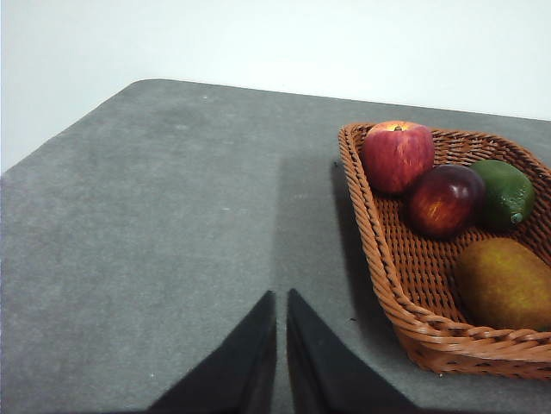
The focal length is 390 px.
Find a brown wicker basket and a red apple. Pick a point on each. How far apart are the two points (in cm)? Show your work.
Brown wicker basket: at (410, 265), depth ≈ 31.6 cm
Red apple: at (399, 147), depth ≈ 36.2 cm
Difference in the image plane ≈ 10.2 cm
Depth difference = 36.2 - 31.6 = 4.6 cm
Straight-line distance = sqrt(difference in the image plane^2 + depth difference^2) = sqrt(10.2^2 + 4.6^2) = 11.2 cm
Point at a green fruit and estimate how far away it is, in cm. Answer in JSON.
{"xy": [510, 190], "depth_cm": 33.9}
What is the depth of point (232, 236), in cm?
34.2
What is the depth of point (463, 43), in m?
0.656
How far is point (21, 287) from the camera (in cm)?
27.2
